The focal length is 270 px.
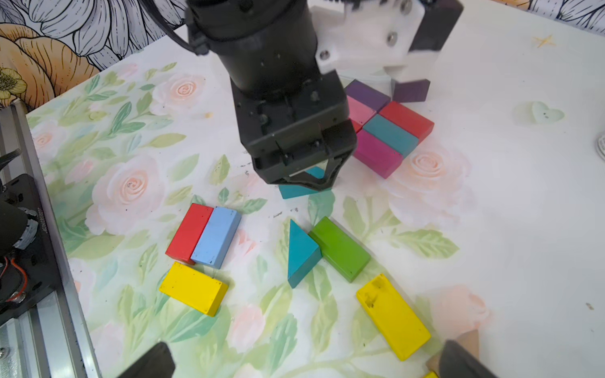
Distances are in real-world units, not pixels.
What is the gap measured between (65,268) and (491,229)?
0.456 m

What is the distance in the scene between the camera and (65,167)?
0.386 m

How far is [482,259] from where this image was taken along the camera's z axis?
0.246m

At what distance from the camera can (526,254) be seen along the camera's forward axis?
243 millimetres

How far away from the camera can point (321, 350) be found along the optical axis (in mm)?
227

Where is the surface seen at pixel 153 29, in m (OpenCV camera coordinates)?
(-0.299, -0.299, 0.558)

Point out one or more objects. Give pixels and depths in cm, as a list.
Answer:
- red block (188, 234): 28.4 cm
- yellow rectangle (192, 288): 25.7 cm
- light-blue block (215, 236): 27.9 cm

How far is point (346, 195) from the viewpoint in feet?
0.982

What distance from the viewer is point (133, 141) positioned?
1.283 feet

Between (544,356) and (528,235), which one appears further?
(528,235)

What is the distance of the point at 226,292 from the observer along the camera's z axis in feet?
0.867

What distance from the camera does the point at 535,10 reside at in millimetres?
440

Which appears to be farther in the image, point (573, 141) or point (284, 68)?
point (573, 141)

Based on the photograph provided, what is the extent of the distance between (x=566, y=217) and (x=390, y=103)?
0.207 m

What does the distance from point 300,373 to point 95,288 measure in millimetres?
233

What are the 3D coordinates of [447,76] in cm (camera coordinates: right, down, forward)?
(19.6, -14.1, 37.0)

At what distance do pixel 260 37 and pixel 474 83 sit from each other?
0.334 metres

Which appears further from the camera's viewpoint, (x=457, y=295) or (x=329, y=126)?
(x=457, y=295)
